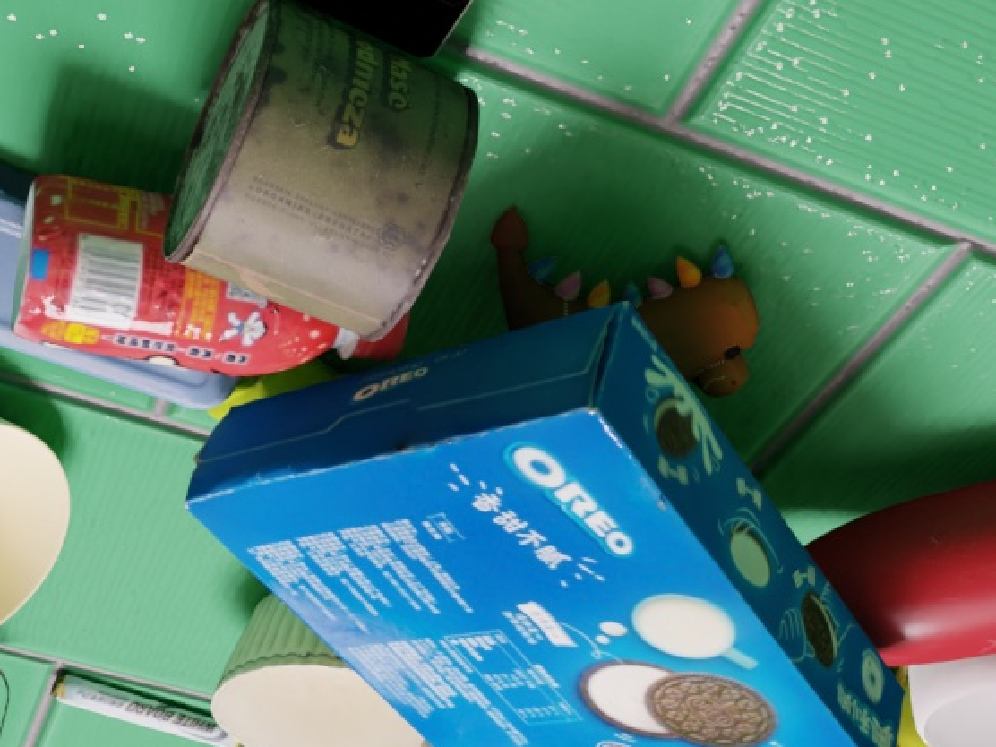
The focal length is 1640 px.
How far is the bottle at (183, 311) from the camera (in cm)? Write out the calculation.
Endpoints: (25, 253), (405, 331)
Real size ≈ 13.9 cm
Size in the image = √((405 - 25)² + (331 - 253)²) = 388 px
Depth = focal length × real size / size in the image = 1640 × 13.9 / 388 = 58.8 cm
